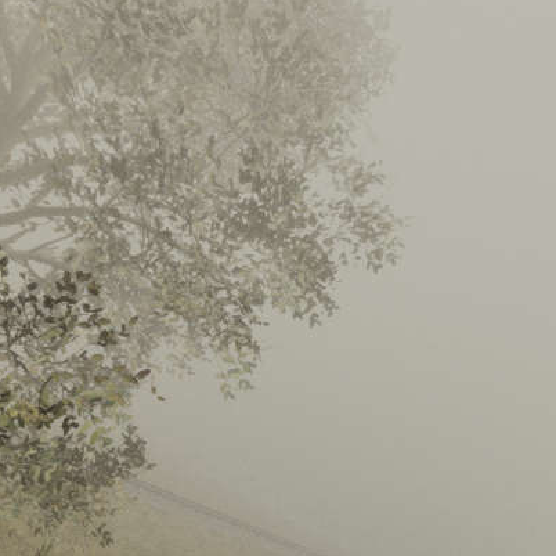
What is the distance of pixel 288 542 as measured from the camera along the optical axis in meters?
31.7

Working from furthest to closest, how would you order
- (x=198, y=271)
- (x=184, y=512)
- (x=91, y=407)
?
(x=184, y=512), (x=198, y=271), (x=91, y=407)

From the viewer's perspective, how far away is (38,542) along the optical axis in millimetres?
11866

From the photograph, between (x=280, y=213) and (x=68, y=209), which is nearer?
(x=280, y=213)

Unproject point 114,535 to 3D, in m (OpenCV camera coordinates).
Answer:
(-5.90, 9.42, 15.47)

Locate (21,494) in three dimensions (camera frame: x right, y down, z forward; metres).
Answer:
(-5.50, 4.72, 9.44)

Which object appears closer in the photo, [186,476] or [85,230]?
[85,230]

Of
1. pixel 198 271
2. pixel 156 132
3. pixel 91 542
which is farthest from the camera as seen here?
pixel 91 542

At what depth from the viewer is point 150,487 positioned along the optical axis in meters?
26.9

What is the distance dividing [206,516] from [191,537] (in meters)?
5.69

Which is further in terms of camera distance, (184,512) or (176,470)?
(176,470)

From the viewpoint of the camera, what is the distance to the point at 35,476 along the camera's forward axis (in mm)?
8238

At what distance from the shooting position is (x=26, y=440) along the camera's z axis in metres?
9.06

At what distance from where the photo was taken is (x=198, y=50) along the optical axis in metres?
8.08

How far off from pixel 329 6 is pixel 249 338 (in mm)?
9173

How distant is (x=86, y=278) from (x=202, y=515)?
25511mm

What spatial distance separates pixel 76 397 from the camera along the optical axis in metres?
5.47

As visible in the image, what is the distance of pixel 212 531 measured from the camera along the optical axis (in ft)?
81.0

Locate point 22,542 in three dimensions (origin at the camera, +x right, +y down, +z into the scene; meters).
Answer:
(-7.04, 7.40, 11.97)

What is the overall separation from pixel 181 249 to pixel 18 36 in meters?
8.57
